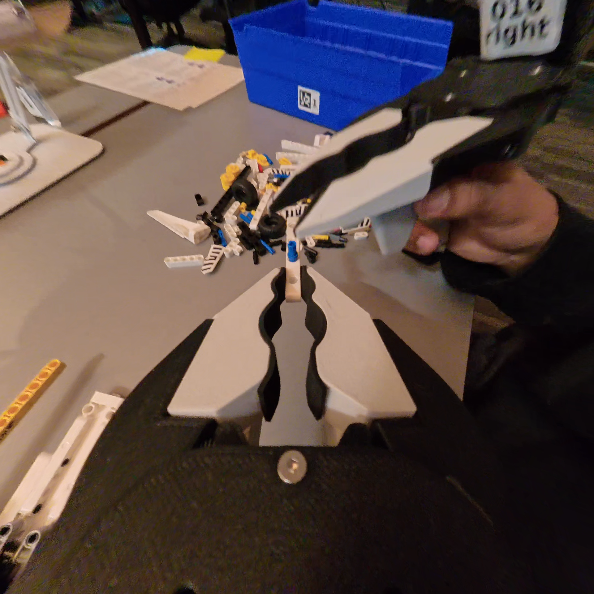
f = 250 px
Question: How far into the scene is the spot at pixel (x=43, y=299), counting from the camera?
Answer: 236 millimetres

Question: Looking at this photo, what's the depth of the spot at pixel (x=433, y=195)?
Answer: 134 millimetres

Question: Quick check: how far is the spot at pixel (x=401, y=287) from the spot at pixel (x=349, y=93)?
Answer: 302 millimetres

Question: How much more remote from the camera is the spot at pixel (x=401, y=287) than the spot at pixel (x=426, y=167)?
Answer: 142 millimetres

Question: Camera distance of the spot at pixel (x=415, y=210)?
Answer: 141 millimetres

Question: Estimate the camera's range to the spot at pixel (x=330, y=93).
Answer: 371 millimetres

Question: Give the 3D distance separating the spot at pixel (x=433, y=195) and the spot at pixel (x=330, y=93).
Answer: 344 millimetres

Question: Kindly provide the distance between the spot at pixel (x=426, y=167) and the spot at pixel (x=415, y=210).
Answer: 36 millimetres

